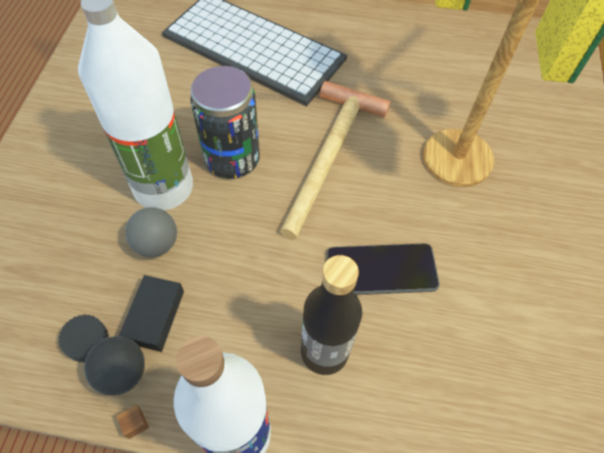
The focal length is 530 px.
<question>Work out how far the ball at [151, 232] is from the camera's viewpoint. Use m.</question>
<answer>0.664m.</answer>
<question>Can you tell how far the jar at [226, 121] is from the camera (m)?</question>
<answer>0.669m.</answer>
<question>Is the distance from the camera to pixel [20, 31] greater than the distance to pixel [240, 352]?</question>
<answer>Yes.</answer>
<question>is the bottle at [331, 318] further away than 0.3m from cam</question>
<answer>Yes.</answer>
